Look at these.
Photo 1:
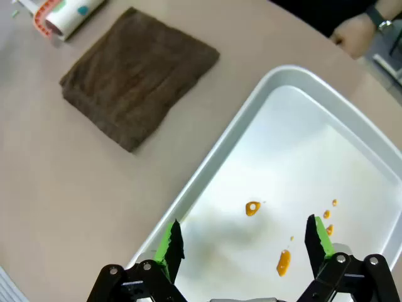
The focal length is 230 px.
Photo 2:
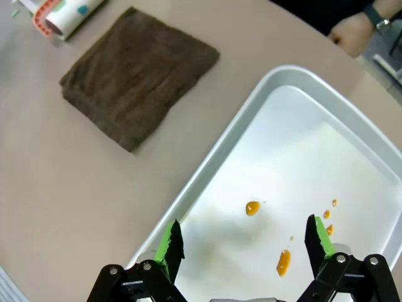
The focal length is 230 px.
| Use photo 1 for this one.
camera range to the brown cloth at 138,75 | 257mm |
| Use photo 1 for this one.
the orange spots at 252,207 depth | 239mm |
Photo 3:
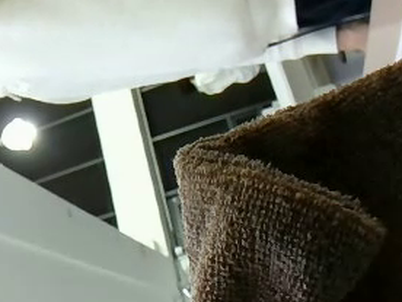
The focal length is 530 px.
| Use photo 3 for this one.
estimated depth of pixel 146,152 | 6806mm |
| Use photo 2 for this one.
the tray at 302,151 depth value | 248mm |
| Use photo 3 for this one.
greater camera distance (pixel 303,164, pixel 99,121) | Pixel 99,121 |
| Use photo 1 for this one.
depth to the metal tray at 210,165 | 231mm |
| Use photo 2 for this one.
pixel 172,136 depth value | 254mm |
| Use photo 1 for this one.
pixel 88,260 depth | 233mm |
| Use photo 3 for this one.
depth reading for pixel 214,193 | 118mm |
